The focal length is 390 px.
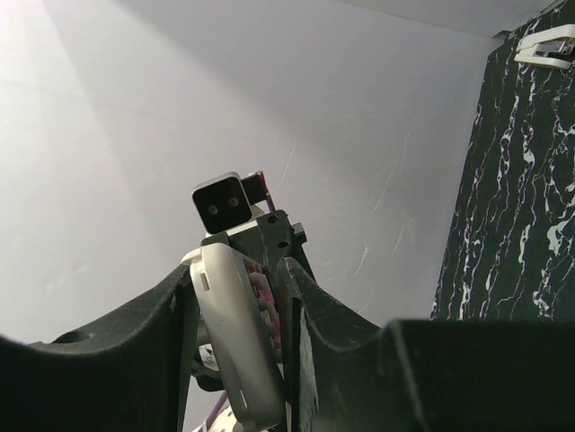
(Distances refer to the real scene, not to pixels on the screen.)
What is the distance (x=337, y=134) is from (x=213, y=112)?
24.0 cm

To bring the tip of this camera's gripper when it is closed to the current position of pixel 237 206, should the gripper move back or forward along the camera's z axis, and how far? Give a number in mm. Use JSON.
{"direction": "forward", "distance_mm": 170}

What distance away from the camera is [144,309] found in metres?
0.090

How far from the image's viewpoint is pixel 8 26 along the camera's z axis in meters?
0.707

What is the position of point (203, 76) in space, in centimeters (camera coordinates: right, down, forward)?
(-16.1, -26.5, 73.5)

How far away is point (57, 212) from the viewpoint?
2.341 feet

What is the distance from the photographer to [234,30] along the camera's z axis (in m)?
0.740

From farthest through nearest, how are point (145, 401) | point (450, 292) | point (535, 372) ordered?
point (450, 292) → point (145, 401) → point (535, 372)

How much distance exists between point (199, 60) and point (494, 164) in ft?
1.816

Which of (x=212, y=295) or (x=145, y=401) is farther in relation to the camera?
(x=212, y=295)

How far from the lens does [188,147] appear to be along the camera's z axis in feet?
2.405

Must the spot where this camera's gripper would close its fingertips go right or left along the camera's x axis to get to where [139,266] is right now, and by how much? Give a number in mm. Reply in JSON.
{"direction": "left", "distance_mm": 264}

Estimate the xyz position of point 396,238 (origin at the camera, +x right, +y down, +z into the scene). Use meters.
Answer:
(0.207, 0.044, 0.762)

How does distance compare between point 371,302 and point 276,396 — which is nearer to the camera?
point 276,396

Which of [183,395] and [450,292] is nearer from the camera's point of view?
[183,395]

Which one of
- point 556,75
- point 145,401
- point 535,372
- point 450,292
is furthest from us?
point 450,292

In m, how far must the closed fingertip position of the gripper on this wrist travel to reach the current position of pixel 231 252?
0.036

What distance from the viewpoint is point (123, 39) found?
2.375 ft

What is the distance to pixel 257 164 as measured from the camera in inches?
29.24

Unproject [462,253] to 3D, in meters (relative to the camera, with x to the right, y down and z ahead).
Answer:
(0.298, 0.064, 0.687)

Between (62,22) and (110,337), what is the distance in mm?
855

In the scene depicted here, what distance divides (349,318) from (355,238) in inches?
26.74

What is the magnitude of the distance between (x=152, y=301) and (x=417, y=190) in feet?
2.394

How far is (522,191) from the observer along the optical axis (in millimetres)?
575

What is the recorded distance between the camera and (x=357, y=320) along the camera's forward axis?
8.5 cm

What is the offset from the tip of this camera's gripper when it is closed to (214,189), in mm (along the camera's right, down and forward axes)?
(-41, -40, 164)

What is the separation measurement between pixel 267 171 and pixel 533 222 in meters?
0.429
